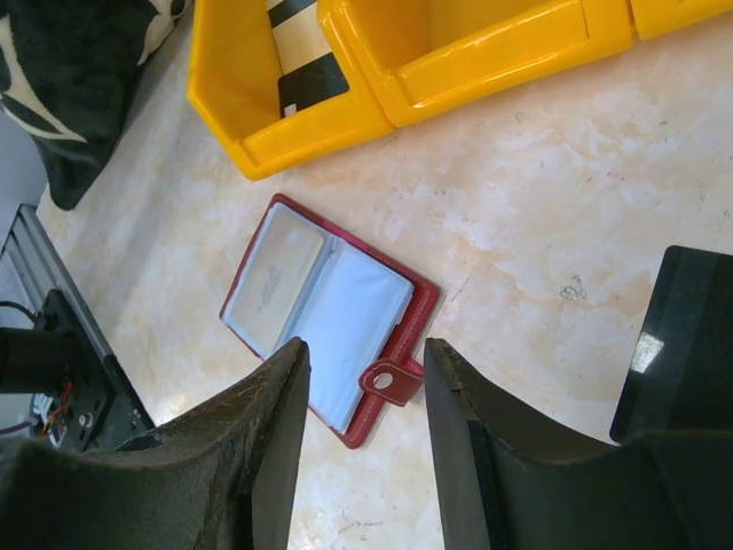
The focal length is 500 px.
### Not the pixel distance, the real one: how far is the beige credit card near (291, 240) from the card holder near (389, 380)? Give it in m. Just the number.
0.132

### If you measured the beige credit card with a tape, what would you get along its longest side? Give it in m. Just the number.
0.092

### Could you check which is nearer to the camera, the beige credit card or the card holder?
card holder

